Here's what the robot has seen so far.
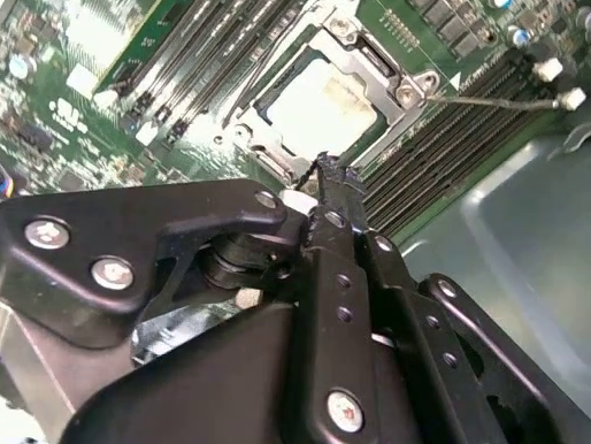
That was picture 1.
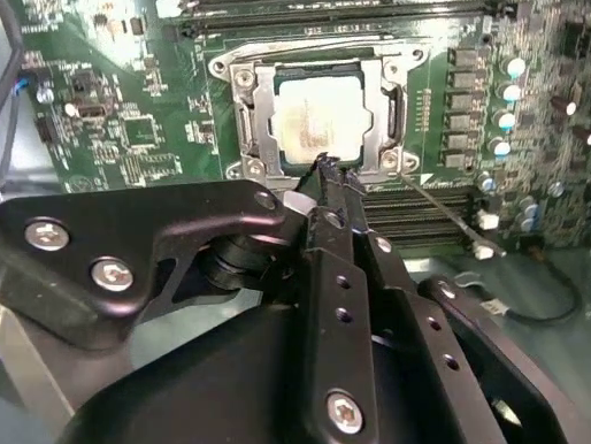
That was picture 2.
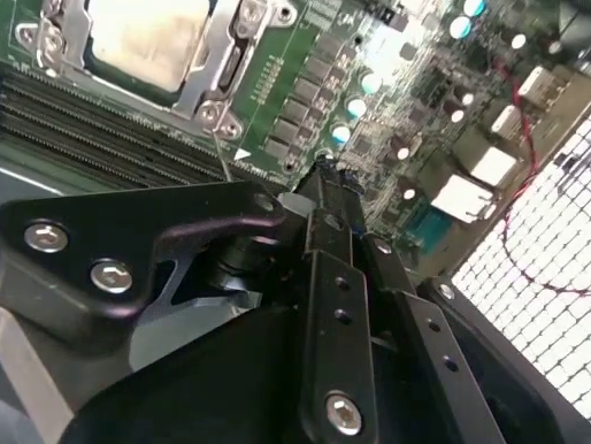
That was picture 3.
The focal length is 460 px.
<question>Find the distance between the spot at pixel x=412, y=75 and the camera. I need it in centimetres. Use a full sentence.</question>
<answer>The distance between the lens and the spot at pixel x=412, y=75 is 19.7 centimetres.</answer>
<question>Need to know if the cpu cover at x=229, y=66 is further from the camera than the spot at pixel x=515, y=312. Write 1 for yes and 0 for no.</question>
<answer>0</answer>
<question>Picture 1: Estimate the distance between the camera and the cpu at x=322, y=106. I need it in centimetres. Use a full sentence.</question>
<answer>The cpu at x=322, y=106 appears at a camera distance of 21.8 centimetres.</answer>
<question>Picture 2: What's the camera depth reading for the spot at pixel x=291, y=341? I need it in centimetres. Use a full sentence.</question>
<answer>The spot at pixel x=291, y=341 has a depth from the camera of 8.0 centimetres.</answer>
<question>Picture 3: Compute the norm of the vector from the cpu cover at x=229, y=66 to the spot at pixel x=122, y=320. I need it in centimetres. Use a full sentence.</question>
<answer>The direct distance between the cpu cover at x=229, y=66 and the spot at pixel x=122, y=320 works out to 14.8 centimetres.</answer>
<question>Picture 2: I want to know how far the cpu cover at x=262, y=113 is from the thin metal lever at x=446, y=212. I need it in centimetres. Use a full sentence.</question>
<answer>In the real scene, the cpu cover at x=262, y=113 and the thin metal lever at x=446, y=212 are separated by 11.5 centimetres, point to point.</answer>
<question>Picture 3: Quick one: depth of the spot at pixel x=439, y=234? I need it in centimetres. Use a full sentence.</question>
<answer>From where the picture was taken, the spot at pixel x=439, y=234 is about 22.6 centimetres away.</answer>
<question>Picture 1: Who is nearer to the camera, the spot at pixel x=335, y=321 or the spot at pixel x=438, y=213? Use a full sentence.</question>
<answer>Measured from the camera, the closer of the spot at pixel x=335, y=321 and the spot at pixel x=438, y=213 is the spot at pixel x=335, y=321.</answer>
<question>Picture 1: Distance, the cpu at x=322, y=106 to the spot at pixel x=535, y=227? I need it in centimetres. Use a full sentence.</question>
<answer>The spot at pixel x=535, y=227 lies at a distance from the cpu at x=322, y=106 of about 11.3 centimetres.</answer>
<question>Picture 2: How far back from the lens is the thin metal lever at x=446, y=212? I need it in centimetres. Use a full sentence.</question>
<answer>Seen from the camera, the thin metal lever at x=446, y=212 lies at a depth of 25.2 centimetres.</answer>
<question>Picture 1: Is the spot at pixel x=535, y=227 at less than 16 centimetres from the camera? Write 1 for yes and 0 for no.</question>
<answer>0</answer>
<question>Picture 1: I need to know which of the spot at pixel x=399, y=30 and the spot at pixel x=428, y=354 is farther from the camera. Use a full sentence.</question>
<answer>From the camera's viewpoint, the farther of the spot at pixel x=399, y=30 and the spot at pixel x=428, y=354 is the spot at pixel x=399, y=30.</answer>
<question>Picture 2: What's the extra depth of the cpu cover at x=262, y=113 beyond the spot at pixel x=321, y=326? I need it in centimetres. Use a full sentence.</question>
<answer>Relative to the spot at pixel x=321, y=326, the cpu cover at x=262, y=113 is further back by 14.3 centimetres.</answer>
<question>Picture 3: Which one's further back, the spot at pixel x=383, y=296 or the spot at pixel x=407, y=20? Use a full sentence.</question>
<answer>Comparing how far the spot at pixel x=383, y=296 and the spot at pixel x=407, y=20 are from the camera, the farther is the spot at pixel x=407, y=20.</answer>
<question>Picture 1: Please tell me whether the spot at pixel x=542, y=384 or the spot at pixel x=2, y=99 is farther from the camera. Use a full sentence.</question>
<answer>Of the two, the spot at pixel x=542, y=384 and the spot at pixel x=2, y=99, the farther is the spot at pixel x=2, y=99.</answer>
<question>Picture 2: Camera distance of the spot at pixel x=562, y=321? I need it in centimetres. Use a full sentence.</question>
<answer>From the lens, the spot at pixel x=562, y=321 is about 22.5 centimetres away.</answer>
